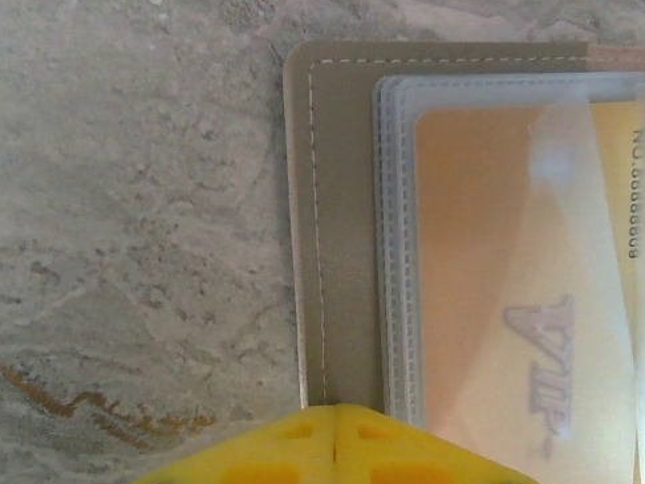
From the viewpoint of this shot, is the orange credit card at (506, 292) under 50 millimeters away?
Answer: No.
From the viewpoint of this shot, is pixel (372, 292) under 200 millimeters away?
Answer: Yes.
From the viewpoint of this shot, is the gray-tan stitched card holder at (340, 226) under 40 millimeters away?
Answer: No.
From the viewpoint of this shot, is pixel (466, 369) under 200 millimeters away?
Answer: Yes.
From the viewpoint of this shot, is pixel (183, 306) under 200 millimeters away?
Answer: Yes.
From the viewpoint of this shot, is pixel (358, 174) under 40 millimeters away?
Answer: No.
